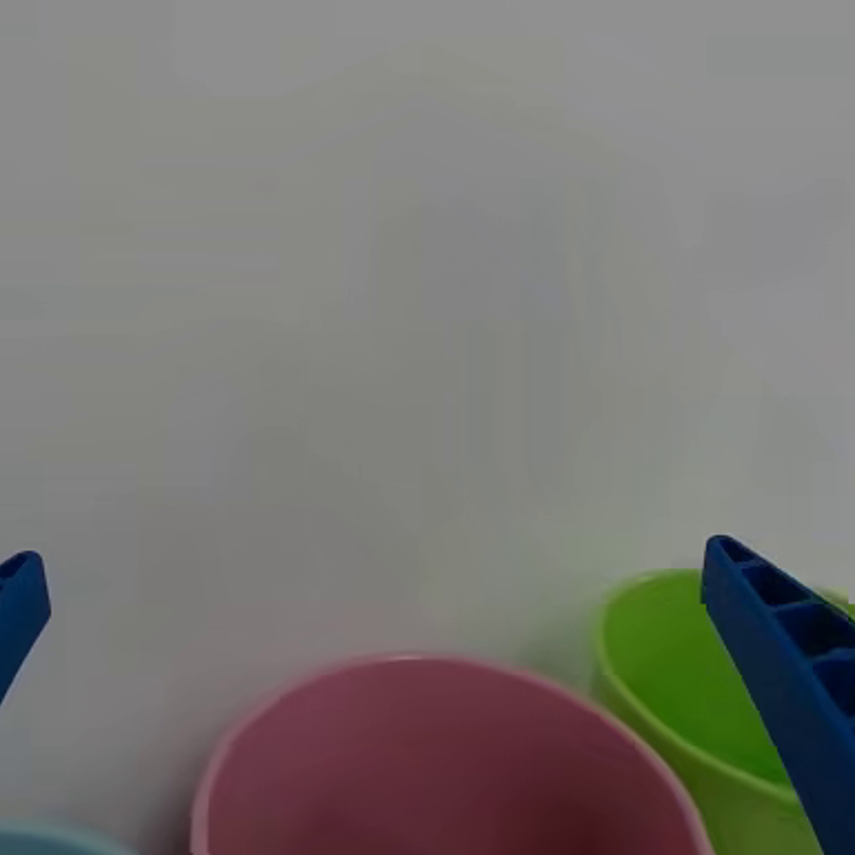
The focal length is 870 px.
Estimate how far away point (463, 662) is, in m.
0.357
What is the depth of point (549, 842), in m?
0.337
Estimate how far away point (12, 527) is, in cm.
29.7
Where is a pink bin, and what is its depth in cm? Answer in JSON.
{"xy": [463, 845], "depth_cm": 35.3}
